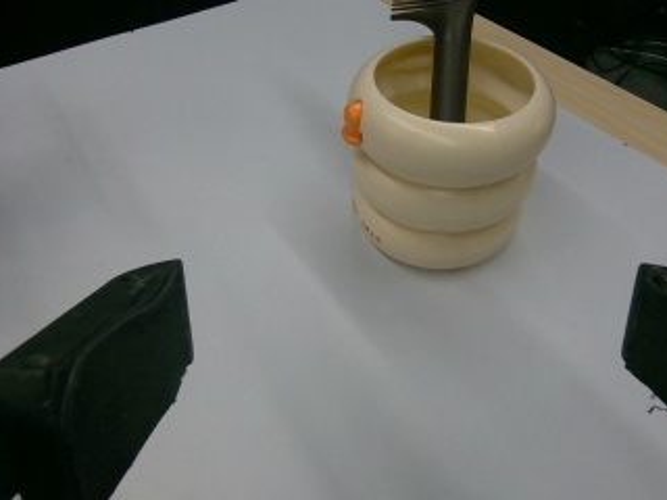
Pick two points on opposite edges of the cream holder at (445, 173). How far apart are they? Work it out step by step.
Actual span ≈ 9.6 cm
Opposite edges: (345, 118), (531, 180)
Span in pixels = √((531 - 345)² + (180 - 118)²) = 196 px
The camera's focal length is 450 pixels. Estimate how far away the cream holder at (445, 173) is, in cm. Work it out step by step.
Distance from the camera = focal length · actual span / span in pixels = 450 · 9.6 / 196 = 22.0 cm
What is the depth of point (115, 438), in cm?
6.3
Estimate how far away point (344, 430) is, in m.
0.211
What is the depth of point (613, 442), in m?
0.206
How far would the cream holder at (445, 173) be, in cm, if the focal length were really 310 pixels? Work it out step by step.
Distance from the camera = focal length · actual span / span in pixels = 310 · 9.6 / 196 = 15.2 cm
